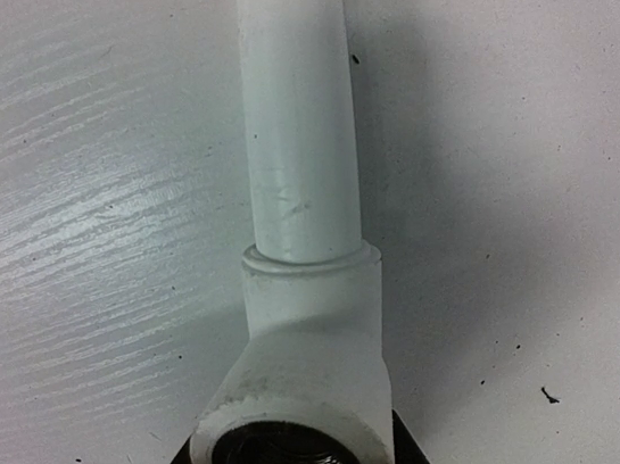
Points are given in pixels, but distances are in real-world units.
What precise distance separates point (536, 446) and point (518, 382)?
0.182ft

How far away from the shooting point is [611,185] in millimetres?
139

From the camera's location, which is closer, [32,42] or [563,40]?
[32,42]

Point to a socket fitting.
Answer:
(307,344)

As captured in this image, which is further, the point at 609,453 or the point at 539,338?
the point at 609,453

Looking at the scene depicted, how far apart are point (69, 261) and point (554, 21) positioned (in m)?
0.191

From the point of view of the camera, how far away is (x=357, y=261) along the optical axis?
100 millimetres

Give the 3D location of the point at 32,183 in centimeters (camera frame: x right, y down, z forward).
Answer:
(-7.8, -1.4, 9.1)

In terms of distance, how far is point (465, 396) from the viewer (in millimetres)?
137

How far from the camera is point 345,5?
10.2 centimetres

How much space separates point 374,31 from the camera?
0.105 metres

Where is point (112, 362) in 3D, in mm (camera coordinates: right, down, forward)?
(-60, 40, 105)

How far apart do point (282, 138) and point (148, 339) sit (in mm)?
70

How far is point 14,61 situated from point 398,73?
0.115 metres

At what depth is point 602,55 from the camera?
0.418 ft

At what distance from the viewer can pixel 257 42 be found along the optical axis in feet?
0.305

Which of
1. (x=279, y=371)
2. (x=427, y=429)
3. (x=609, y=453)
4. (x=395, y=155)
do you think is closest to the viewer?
(x=279, y=371)

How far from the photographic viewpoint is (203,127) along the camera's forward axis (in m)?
0.100
